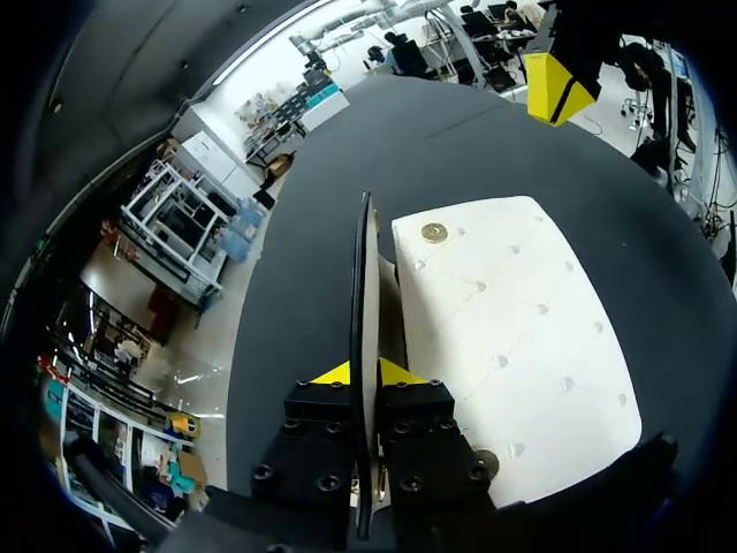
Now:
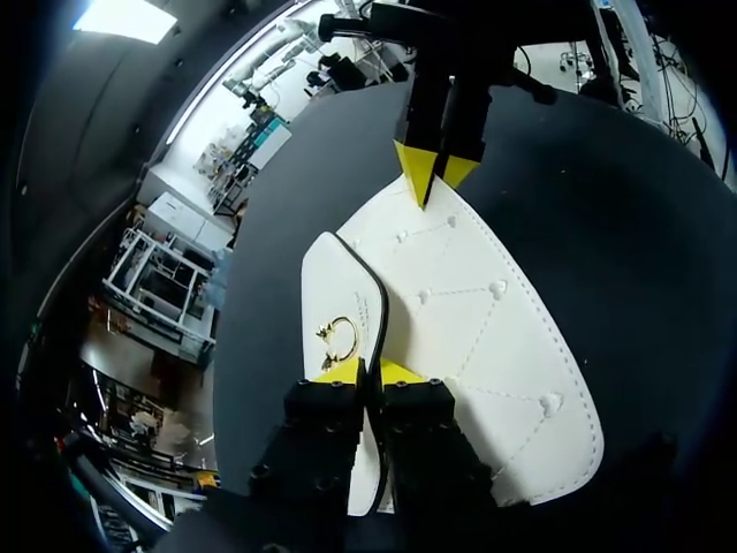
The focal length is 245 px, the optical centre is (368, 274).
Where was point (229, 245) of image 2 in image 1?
[256, 196]
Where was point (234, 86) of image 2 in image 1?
[300, 44]
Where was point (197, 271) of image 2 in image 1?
[218, 214]
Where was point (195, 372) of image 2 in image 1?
[192, 313]
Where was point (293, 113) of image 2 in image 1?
[348, 82]
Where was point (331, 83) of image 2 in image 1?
[391, 62]
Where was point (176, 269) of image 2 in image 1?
[197, 208]
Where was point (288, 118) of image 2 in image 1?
[342, 86]
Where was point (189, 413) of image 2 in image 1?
[176, 351]
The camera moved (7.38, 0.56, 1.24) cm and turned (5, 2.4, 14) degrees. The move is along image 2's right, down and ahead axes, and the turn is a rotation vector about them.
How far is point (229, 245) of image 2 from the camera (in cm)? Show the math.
Same point in image 1: (256, 196)
Lens distortion: too large to triangulate
Depth ≈ 358.5 cm
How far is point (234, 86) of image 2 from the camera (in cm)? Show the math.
Same point in image 1: (300, 44)
Lens distortion: too large to triangulate
Depth ≈ 105.9 cm
